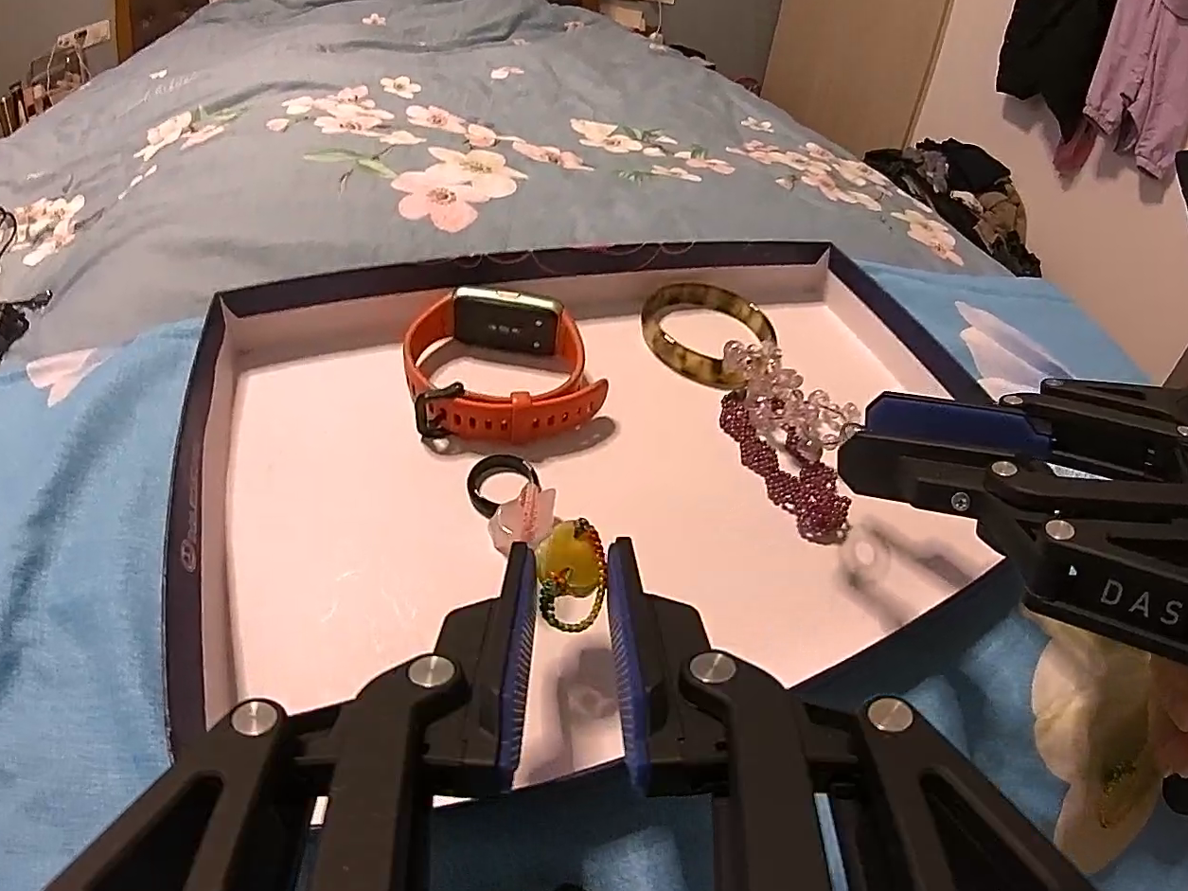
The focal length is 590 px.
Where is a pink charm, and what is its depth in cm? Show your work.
Location: (526, 518)
Opposite edges: (494, 545), (555, 493)
Size in pixels = √((555 − 494)² + (545 − 493)²) = 80 px
Actual size ≈ 2.3 cm
Distance from the camera = focal length × actual size / size in pixels = 590 × 2.3 / 80 = 17.0 cm
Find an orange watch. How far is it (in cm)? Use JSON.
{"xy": [511, 321], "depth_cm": 21.7}
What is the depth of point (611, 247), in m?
0.243
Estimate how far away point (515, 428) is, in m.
0.188
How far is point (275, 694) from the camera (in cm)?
12.4
